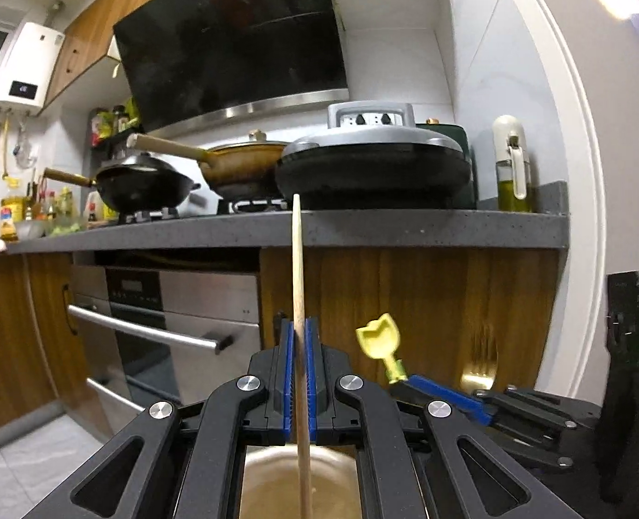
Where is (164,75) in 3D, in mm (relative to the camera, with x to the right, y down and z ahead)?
(-594, -724, 814)

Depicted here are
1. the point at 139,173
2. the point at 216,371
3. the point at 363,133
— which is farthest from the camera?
the point at 139,173

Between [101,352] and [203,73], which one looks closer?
[101,352]

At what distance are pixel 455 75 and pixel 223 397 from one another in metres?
0.973

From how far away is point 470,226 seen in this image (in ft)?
0.991

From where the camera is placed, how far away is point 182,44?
726 millimetres

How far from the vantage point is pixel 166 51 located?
0.742 m

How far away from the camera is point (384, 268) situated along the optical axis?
0.359m

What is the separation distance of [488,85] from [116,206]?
1095 mm

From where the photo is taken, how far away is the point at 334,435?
2.57 inches

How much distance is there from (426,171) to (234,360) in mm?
394

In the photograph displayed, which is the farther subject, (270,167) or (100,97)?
(100,97)

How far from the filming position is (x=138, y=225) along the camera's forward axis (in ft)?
1.363

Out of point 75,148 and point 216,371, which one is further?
point 75,148

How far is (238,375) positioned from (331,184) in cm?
33.7

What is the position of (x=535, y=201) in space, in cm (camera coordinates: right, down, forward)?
(33.0, -8.6, 33.2)

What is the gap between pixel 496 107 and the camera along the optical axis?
0.453 m

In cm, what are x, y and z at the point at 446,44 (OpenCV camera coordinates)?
(42.9, -69.4, 65.6)

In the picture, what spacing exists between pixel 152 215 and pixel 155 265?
0.487 metres

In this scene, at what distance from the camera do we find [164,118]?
0.952 metres

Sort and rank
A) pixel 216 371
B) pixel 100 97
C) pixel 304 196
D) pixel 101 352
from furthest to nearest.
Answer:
pixel 100 97 → pixel 101 352 → pixel 216 371 → pixel 304 196

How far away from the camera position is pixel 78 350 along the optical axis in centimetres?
57.8

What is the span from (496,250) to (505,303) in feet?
0.242
